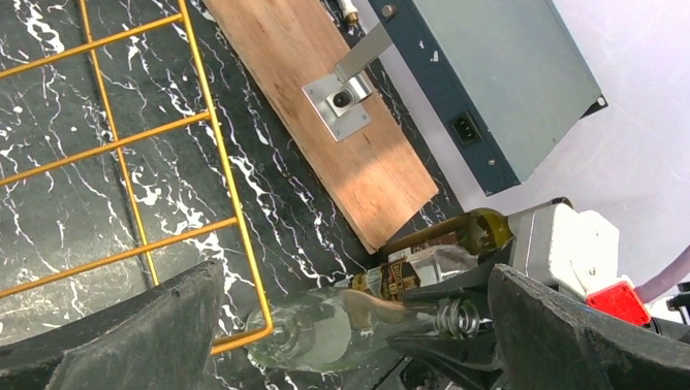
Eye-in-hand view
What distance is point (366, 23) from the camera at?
0.870 m
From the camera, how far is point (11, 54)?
0.469 m
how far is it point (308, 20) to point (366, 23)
0.153 m
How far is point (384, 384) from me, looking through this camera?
0.612 m
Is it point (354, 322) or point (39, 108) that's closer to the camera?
point (354, 322)
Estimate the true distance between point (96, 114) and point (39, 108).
0.052 m
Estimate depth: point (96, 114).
0.499 m
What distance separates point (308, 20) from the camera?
0.762 m
